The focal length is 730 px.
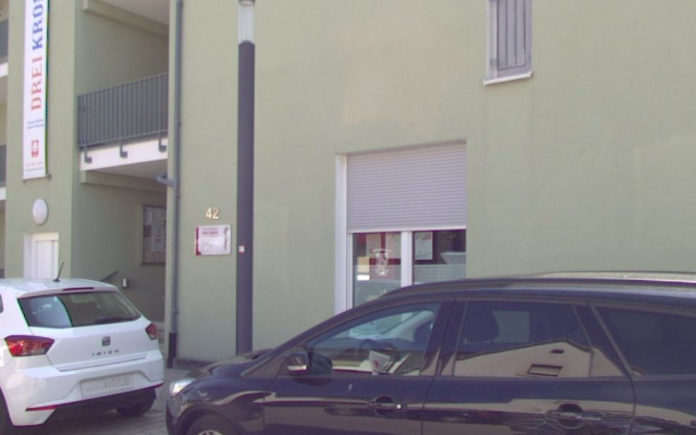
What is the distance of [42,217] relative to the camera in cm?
1284

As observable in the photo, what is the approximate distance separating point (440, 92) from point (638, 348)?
5578mm

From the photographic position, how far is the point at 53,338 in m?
5.96

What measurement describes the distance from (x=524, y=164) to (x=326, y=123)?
270cm

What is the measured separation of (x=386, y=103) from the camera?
8934mm

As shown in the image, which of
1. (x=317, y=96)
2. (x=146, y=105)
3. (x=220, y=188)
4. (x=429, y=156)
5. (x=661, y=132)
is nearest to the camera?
(x=661, y=132)

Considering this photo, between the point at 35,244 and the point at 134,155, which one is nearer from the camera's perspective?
the point at 134,155

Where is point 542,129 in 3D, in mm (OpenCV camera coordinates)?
(2014, -879, 7789)

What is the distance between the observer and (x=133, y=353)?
258 inches

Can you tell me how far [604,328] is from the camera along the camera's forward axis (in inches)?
134

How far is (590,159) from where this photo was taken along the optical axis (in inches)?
295

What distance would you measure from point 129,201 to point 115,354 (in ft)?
24.8

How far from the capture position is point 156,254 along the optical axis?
1397 cm

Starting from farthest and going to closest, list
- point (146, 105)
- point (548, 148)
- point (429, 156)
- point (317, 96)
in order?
point (146, 105) → point (317, 96) → point (429, 156) → point (548, 148)

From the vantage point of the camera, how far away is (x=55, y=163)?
1277 centimetres

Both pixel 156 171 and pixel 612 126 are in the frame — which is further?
pixel 156 171

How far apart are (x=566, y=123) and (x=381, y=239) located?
2626 mm

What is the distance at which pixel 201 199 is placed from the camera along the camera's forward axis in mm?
10603

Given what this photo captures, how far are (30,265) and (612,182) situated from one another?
10532mm

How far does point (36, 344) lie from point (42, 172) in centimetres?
787

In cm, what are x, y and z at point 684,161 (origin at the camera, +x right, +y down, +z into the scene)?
(311, -50, 705)

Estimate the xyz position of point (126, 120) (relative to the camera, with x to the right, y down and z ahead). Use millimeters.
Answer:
(-3665, -1559, 11825)

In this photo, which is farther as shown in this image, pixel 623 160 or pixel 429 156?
pixel 429 156
